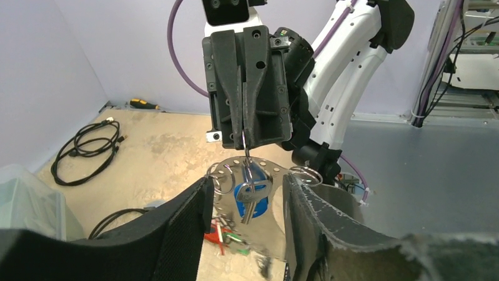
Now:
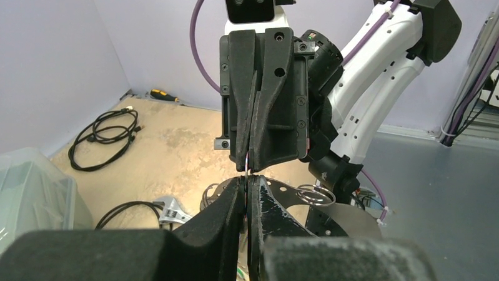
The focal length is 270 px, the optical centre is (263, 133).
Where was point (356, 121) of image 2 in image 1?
[331, 109]
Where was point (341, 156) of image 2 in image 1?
[320, 143]
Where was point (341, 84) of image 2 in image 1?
[314, 75]
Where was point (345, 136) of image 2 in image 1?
[322, 125]
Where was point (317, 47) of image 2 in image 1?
[290, 42]
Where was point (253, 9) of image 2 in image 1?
[229, 12]
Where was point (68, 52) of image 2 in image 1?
[41, 68]
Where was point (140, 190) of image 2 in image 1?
[130, 198]
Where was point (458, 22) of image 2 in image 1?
[411, 12]
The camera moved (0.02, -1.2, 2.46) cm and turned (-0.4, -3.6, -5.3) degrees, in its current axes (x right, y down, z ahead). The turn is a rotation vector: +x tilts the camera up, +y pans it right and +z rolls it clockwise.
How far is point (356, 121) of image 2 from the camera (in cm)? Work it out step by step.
In image 1: (331, 109)
Lens distortion: small
Without the rotation = (331, 109) rotated by (0.4, 3.6, 5.3) degrees = (351, 114)
Shift in y = 114 - 121 = -7 px, too small to triangulate
Estimated depth ≈ 44.5 cm
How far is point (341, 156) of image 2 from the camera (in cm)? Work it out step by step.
In image 1: (320, 143)
Lens distortion: small
Without the rotation = (320, 143) rotated by (0.4, 3.6, 5.3) degrees = (337, 147)
Shift in y = 147 - 156 = -9 px, too small to triangulate
Estimated depth ≈ 46.1 cm
